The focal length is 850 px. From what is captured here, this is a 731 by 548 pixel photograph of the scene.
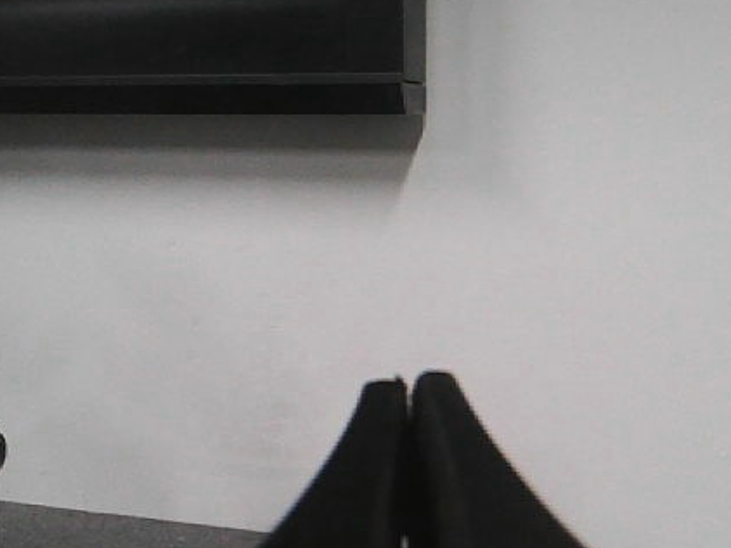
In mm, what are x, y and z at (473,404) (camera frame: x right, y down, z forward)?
(75, 90, 593)

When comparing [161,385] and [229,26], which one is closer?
[229,26]

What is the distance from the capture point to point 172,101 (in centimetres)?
54.1

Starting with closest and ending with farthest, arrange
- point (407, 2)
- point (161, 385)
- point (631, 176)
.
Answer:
point (407, 2) → point (631, 176) → point (161, 385)

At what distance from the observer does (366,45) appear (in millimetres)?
496

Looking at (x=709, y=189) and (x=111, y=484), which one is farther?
(x=111, y=484)

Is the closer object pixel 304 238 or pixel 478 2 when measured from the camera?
pixel 478 2

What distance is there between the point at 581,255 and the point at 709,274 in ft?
0.27

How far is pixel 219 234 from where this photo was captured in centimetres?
62.0

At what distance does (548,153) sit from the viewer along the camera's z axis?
0.55m

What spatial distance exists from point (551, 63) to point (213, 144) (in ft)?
0.80

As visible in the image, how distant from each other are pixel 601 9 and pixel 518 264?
174 mm

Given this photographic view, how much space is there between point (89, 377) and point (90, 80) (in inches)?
9.23

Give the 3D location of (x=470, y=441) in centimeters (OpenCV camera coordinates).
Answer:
(1.1, 1.8, 9.4)

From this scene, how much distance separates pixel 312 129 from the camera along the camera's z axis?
58.9 cm

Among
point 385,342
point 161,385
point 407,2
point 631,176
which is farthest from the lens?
point 161,385

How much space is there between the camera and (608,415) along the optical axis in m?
0.57

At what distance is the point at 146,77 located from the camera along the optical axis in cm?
54.3

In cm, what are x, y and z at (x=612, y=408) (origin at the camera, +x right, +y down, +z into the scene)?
(16.5, 8.9, 56.8)

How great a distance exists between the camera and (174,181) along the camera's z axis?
2.040 ft

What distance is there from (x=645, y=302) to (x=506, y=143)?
5.45 inches

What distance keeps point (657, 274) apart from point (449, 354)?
0.15 m

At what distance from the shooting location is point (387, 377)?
605mm
